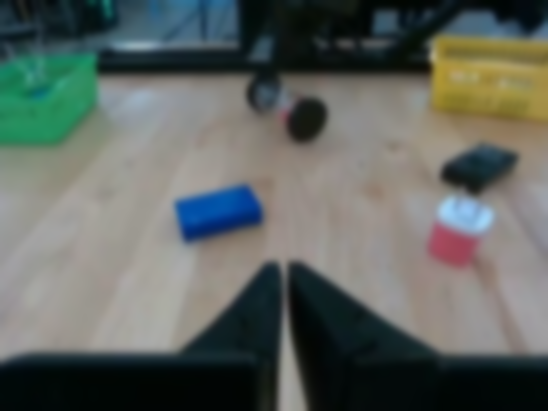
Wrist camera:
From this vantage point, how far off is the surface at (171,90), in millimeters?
514 mm.
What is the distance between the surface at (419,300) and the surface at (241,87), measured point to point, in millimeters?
385 mm.
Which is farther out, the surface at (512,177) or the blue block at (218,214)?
The surface at (512,177).
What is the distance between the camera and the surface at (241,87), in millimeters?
516 mm.
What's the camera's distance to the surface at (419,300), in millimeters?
232 mm.
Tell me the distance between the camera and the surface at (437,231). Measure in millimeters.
252 mm.
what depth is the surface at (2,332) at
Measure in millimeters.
209 mm.
